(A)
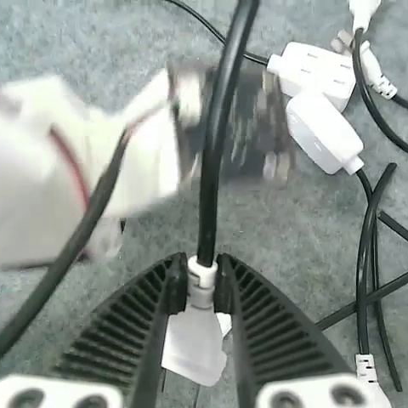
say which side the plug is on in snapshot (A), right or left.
Right
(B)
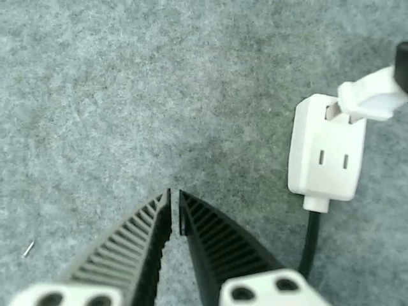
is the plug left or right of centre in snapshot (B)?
Right
